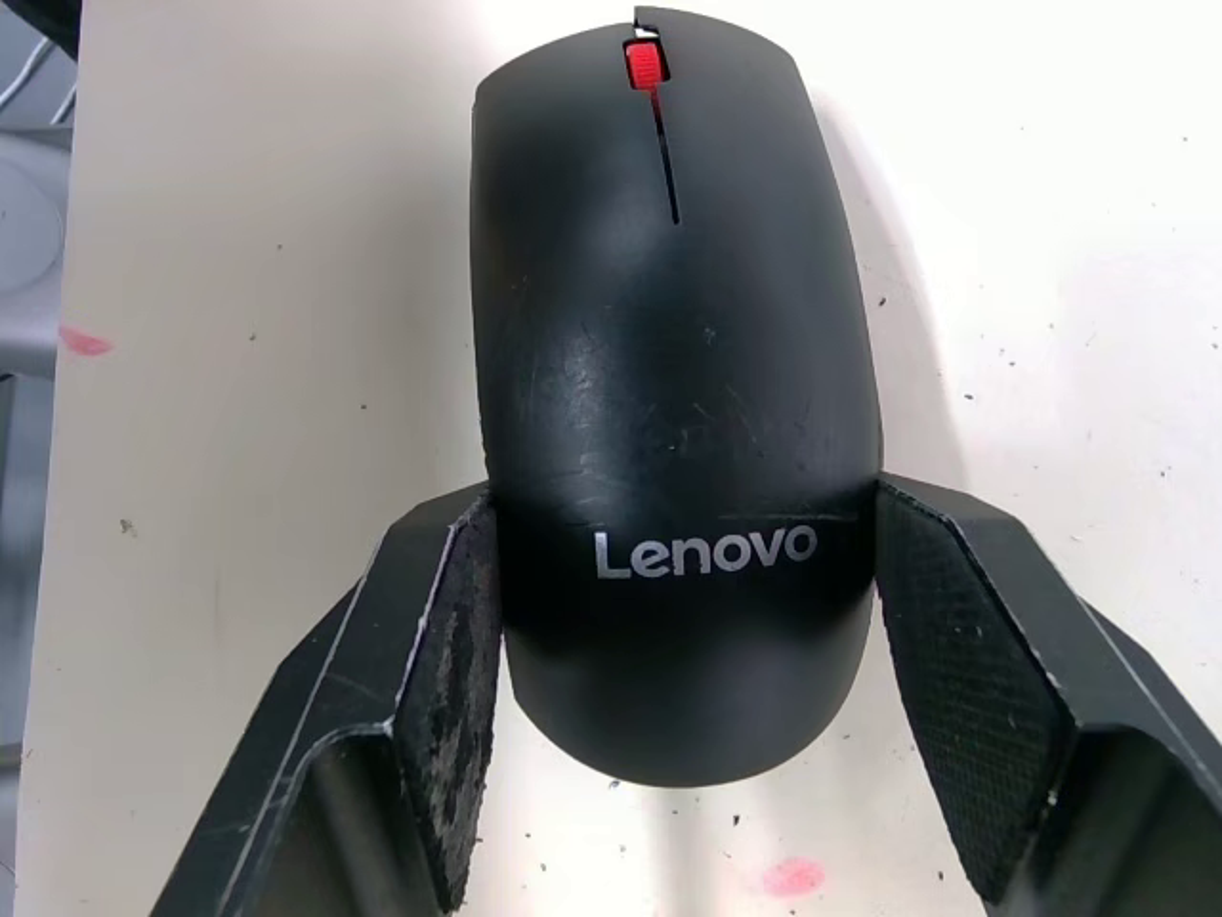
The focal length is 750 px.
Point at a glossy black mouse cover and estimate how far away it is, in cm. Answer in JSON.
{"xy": [680, 400], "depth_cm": 8.7}
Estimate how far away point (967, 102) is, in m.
0.14
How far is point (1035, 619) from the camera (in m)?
0.06
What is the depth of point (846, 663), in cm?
9.5
